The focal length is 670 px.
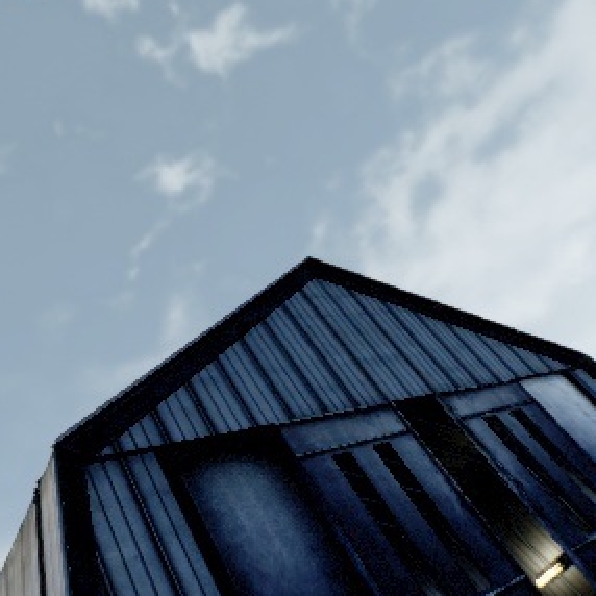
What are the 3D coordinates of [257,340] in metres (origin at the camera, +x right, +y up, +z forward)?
(-1.25, -1.27, 19.62)

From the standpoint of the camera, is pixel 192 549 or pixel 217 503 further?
pixel 217 503

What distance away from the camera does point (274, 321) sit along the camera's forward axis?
817 inches

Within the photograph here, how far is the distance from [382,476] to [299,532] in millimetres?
2928

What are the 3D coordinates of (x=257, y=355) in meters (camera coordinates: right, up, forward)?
(-1.22, -1.65, 19.10)

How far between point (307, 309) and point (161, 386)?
7167 mm

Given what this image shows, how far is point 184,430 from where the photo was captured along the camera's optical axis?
15.6 m

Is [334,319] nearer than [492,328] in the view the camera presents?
Yes

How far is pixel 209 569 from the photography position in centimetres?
1327

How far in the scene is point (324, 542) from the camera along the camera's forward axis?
15.9 m

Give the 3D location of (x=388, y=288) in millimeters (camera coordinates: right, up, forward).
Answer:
(3327, 344, 25591)

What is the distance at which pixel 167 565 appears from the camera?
12.9 metres

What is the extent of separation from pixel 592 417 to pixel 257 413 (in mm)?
14634

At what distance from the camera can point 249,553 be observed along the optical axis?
14.6m

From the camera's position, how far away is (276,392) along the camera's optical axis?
18263mm

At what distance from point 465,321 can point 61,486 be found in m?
18.4

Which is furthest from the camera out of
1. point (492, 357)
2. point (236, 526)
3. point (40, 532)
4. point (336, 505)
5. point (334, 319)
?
point (492, 357)

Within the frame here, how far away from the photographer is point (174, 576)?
12.8 meters

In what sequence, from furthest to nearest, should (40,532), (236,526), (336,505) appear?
(336,505), (236,526), (40,532)

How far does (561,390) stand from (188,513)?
1746 centimetres

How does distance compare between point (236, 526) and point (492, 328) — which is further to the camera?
point (492, 328)

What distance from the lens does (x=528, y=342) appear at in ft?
92.3

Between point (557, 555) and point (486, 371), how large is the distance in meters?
12.0
